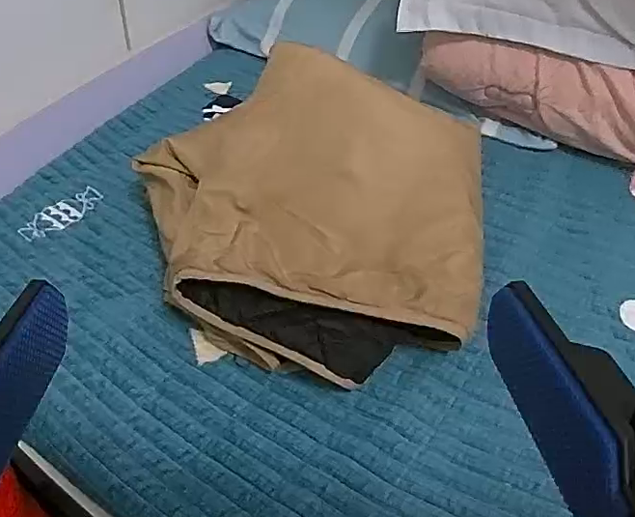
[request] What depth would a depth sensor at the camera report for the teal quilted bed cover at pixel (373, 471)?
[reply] Approx. 38.5 centimetres
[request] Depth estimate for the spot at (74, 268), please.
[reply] Approx. 51.1 centimetres
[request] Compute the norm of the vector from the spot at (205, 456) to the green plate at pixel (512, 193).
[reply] Not found
